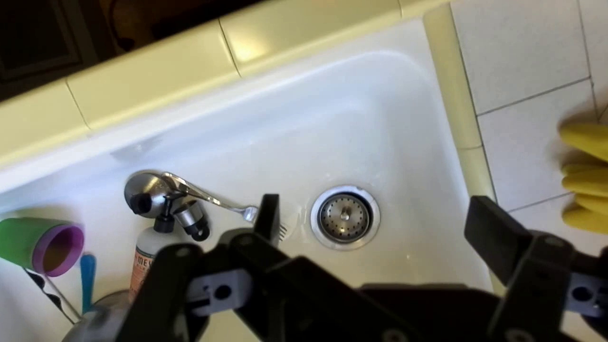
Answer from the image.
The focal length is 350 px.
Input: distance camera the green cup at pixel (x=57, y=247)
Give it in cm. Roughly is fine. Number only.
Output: 53
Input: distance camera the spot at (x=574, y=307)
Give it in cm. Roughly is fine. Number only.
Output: 11
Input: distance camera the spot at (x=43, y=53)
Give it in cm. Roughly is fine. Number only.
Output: 133
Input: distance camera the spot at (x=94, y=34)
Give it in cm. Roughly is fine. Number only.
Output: 129
